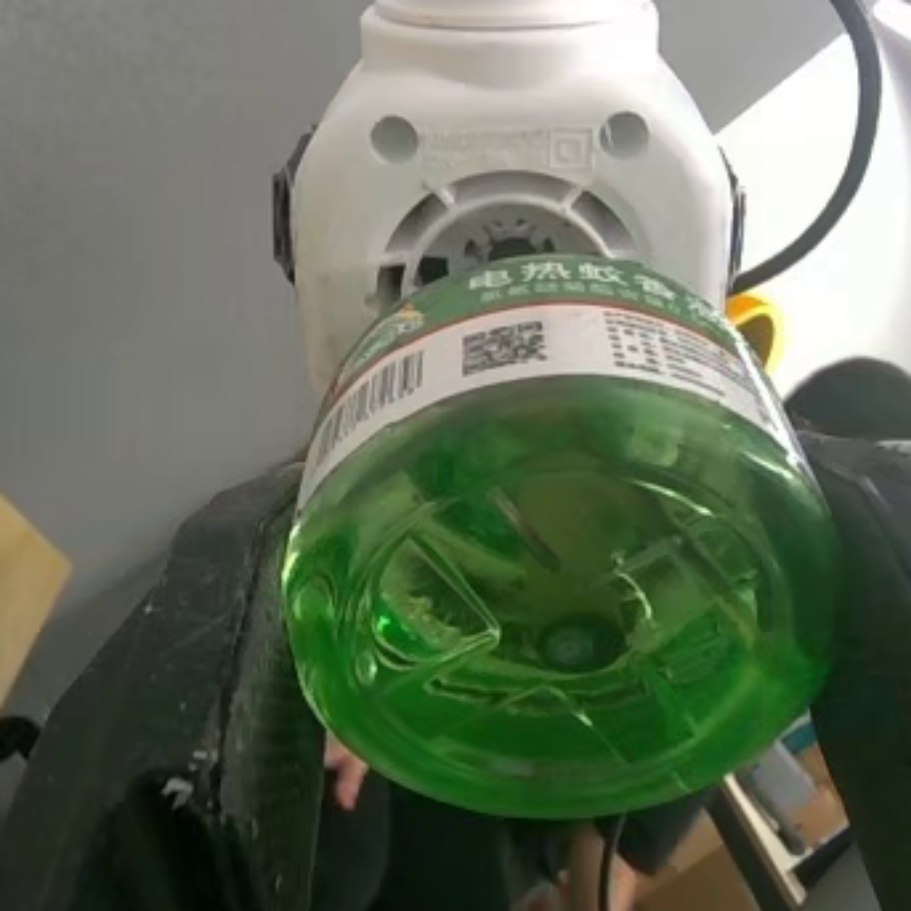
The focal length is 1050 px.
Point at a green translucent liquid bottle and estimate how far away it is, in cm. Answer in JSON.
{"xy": [556, 580], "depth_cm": 8.5}
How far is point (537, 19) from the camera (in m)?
0.12
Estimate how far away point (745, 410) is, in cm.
7.8
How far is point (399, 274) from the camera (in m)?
0.14
